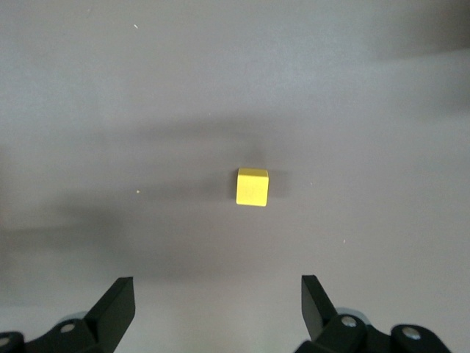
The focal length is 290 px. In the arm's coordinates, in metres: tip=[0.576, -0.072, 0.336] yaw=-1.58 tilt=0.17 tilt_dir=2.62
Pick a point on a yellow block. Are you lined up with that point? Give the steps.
Yellow block: pixel (252, 187)
Spot straight below the gripper: (244, 160)
Error right in the picture ≈ 0.014 m
Error up in the picture ≈ -0.034 m
Picture right, in the arm's axes = (cos(yaw), sin(yaw)) = (cos(-1.58), sin(-1.58)) = (-0.009, -1.000)
Picture up, in the arm's axes = (-sin(yaw), cos(yaw)) = (1.000, -0.009)
Move = error right × picture right + error up × picture up = 0.014 × (-0.009, -1.000) + (-0.034) × (1.000, -0.009) = (-0.034, -0.014) m
Target = tip + move = (0.576, -0.072) + (-0.034, -0.014) = (0.542, -0.086) m
Length of the move = √((-0.034)² + (-0.014)²) = 0.037 m
Lined up (within 0.02 m)? 0.037 ≥ 0.02, so no
